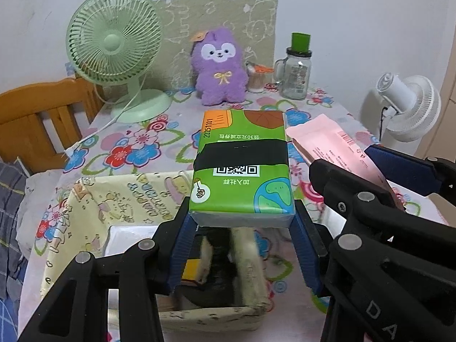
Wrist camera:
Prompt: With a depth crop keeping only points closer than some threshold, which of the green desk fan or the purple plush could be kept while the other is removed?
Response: the green desk fan

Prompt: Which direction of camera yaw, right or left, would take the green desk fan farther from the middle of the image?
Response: right

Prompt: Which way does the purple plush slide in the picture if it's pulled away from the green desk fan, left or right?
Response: right

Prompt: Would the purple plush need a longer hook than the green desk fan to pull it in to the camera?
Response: yes

